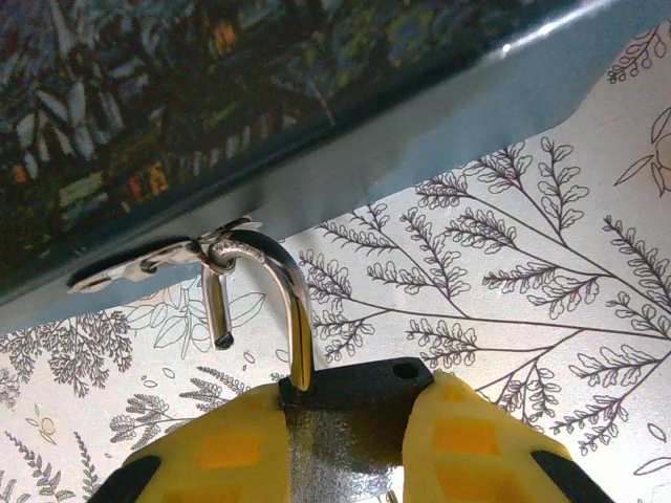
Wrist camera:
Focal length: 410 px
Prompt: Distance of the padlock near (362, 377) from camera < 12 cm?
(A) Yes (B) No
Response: A

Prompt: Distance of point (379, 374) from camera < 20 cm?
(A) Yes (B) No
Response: A

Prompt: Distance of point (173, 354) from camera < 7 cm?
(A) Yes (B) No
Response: B

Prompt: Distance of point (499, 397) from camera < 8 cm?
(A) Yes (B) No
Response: B

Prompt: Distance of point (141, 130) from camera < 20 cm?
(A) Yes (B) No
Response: A

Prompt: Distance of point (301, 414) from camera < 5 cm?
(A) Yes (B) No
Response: B

